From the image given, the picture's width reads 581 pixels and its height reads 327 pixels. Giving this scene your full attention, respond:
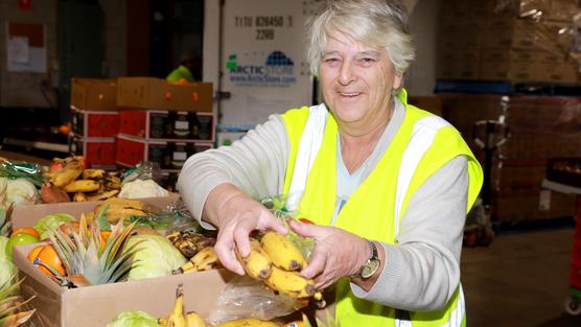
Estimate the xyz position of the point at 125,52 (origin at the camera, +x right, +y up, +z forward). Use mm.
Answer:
(-2547, 1716, 9757)

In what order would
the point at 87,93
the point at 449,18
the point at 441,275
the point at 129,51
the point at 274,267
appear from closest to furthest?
the point at 274,267 → the point at 441,275 → the point at 87,93 → the point at 449,18 → the point at 129,51

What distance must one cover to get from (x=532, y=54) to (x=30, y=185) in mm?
5679

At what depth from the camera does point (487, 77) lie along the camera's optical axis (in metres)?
6.80

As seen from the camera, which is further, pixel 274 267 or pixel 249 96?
pixel 249 96

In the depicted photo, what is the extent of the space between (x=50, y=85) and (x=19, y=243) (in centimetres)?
793

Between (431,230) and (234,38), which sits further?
(234,38)

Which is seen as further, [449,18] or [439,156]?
[449,18]

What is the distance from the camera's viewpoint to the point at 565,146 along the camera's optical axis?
711 centimetres

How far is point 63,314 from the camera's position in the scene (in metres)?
1.27

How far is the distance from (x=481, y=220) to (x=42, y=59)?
6.49m

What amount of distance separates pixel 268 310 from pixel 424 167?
50 centimetres

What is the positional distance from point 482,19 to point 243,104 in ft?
9.09

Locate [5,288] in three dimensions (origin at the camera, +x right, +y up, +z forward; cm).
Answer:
(-61, -27, 137)

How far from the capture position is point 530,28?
258 inches

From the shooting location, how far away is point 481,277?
537 centimetres

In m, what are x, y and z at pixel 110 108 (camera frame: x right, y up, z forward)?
(-1.75, 0.54, 6.12)

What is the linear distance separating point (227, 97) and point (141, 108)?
133cm

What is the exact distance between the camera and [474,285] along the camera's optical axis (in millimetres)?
5135

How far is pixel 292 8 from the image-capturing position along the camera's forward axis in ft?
21.0

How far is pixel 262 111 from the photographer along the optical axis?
6.71 metres

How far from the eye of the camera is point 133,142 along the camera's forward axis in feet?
18.7

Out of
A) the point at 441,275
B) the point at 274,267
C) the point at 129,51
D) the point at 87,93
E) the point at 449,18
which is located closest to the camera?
the point at 274,267
